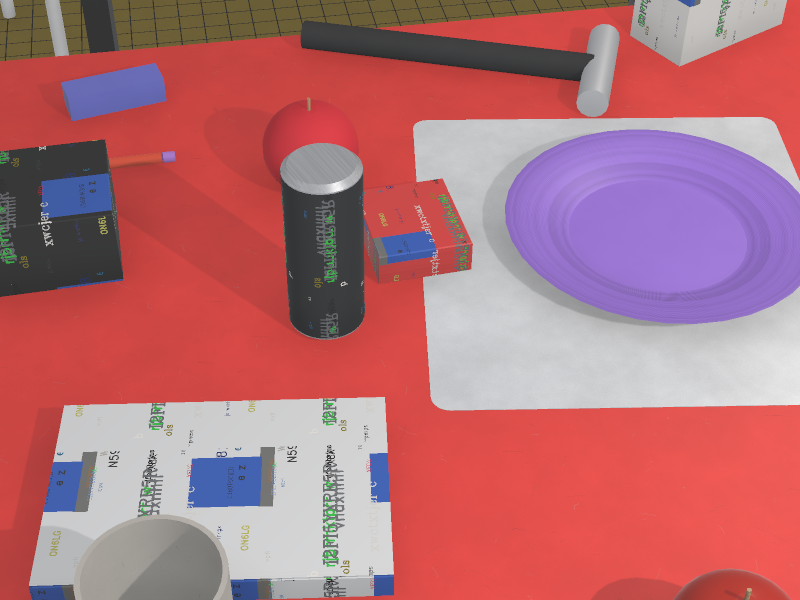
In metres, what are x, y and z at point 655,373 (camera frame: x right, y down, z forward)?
(0.173, 0.050, 0.898)

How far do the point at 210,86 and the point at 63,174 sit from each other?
9.22 inches

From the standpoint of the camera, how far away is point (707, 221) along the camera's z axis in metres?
1.015

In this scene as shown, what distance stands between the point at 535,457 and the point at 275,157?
1.051ft

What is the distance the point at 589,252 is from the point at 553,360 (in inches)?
4.57

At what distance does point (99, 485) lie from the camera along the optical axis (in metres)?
0.798

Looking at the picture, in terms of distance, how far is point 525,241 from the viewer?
976 mm

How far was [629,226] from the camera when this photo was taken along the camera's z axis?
3.314 ft

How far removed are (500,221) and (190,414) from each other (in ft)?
1.002

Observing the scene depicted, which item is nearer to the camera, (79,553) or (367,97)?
(79,553)

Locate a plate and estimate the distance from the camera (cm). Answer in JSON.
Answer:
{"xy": [658, 226], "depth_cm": 101.0}

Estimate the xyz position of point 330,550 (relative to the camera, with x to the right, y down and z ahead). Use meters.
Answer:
(-0.040, 0.144, 0.764)

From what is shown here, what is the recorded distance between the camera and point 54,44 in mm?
2733

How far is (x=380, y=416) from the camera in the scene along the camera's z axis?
0.842 m

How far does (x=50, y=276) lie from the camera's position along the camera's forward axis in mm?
947

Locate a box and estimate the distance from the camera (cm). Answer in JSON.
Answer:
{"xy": [414, 231], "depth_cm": 96.8}

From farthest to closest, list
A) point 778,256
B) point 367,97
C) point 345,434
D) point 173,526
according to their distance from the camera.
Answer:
point 367,97 > point 778,256 > point 345,434 > point 173,526

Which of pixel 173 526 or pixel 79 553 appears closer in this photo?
pixel 173 526

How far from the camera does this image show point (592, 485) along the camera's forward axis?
2.708 feet
